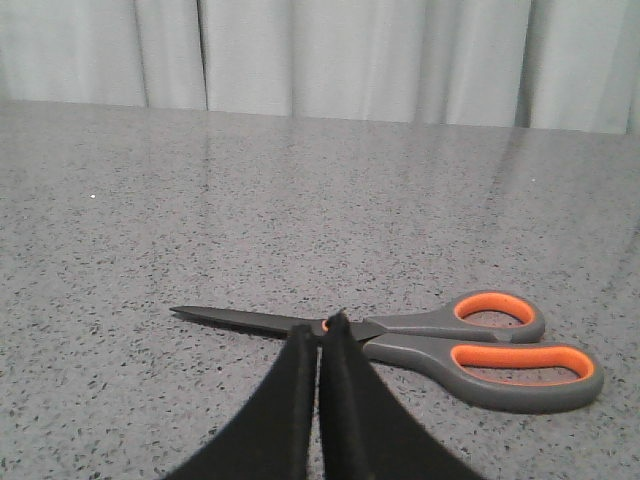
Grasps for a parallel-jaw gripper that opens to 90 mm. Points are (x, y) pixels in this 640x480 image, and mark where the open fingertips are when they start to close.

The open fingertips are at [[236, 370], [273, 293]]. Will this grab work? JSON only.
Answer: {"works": true}

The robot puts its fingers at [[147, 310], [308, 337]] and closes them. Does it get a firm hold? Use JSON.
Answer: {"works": true}

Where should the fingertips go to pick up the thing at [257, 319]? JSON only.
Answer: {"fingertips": [[215, 345], [236, 303]]}

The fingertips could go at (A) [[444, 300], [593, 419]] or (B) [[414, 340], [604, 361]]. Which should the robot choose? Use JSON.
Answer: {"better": "A", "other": "finger_hits_object"}

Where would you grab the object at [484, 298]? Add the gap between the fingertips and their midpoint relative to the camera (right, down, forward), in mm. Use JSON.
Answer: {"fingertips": [[443, 298], [564, 425]], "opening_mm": 89, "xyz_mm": [83, 63, 238]}

